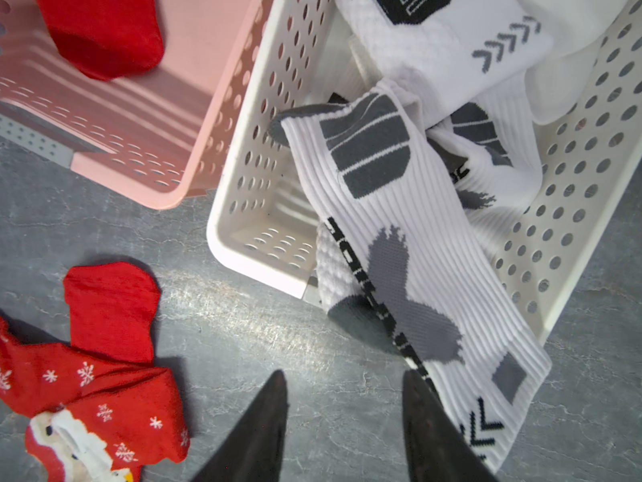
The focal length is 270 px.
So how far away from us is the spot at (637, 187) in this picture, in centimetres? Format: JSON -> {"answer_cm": 20.8}
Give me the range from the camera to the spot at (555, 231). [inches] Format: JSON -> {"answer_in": 6.5}
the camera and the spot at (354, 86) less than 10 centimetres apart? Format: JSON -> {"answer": false}
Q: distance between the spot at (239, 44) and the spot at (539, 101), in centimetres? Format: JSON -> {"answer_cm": 20.5}
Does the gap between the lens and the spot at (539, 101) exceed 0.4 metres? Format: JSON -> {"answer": false}
